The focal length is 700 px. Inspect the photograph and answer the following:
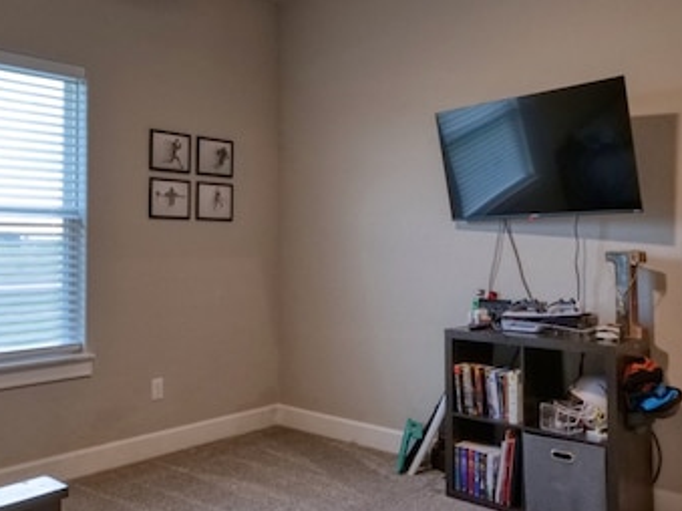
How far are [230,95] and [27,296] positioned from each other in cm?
168

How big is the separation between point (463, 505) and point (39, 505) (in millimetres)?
2337

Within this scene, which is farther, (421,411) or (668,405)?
(421,411)

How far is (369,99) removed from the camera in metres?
3.96

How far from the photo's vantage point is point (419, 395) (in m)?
3.76

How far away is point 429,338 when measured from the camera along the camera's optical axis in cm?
373

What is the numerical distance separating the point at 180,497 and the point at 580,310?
192 centimetres

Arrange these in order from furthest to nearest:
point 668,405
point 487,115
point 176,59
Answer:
point 176,59, point 487,115, point 668,405

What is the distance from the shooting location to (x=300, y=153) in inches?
169

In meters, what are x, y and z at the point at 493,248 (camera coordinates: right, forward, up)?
(0.74, 3.47, 0.04)

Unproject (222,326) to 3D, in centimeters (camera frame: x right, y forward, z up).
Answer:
(-70, 407, -42)

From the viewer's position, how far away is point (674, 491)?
2.96 m

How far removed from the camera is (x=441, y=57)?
365 centimetres

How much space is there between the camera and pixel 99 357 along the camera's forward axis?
346 cm

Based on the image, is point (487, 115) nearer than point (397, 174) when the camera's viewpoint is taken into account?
Yes

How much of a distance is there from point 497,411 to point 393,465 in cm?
79

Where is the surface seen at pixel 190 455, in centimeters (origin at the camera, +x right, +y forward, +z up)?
(-81, 371, -106)

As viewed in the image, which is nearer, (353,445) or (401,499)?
(401,499)

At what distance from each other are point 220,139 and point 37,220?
1.21m

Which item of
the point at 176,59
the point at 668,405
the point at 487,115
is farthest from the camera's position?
the point at 176,59

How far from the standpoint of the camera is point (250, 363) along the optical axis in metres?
4.24

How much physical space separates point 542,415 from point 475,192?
41.3 inches

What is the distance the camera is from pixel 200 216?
3.93 metres
